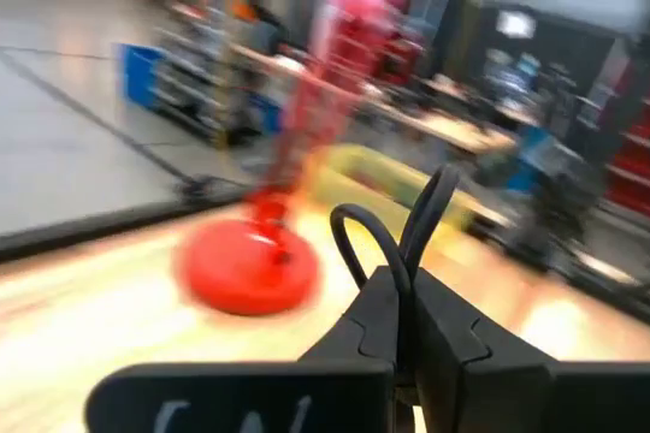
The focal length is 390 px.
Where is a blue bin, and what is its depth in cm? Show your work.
Position in the image: (141, 58)
Edges: (133, 102), (141, 46)
Size in pixels = sqrt((141 - 133)^2 + (102 - 46)^2) = 57 px
True size ≈ 47.1 cm
Depth = focal length * true size / size in pixels = 390 * 47.1 / 57 = 322.3 cm
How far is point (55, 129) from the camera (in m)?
2.535
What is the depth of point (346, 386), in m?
0.035
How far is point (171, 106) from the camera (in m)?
3.157
